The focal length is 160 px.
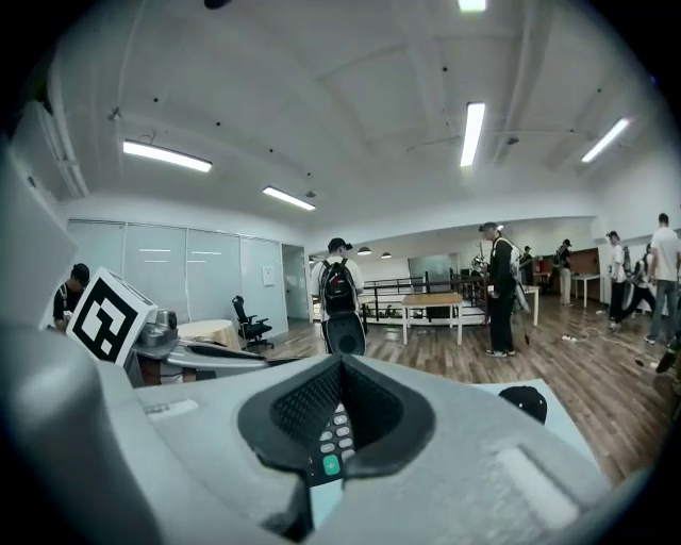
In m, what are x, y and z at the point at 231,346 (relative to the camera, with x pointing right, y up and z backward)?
(-1.561, -1.001, -1.861)

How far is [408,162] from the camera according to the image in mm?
2923

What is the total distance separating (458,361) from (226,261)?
4.256 m

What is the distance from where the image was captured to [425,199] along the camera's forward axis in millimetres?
3248

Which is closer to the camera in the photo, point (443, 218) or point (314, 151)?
point (314, 151)

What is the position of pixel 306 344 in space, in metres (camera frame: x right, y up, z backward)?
(-0.725, -1.385, -3.000)

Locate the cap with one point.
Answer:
(524,402)

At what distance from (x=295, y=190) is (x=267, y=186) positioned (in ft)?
5.129

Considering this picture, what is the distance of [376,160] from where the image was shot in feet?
9.574

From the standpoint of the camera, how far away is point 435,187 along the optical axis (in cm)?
310.6

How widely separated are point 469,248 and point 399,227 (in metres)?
3.563

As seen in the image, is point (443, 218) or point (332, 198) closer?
point (443, 218)

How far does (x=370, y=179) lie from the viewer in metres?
3.606

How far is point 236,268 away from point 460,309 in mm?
4142

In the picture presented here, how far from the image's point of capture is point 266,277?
354.6cm

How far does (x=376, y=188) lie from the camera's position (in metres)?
3.777

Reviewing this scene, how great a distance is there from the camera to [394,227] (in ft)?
11.943

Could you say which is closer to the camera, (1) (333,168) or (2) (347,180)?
(1) (333,168)
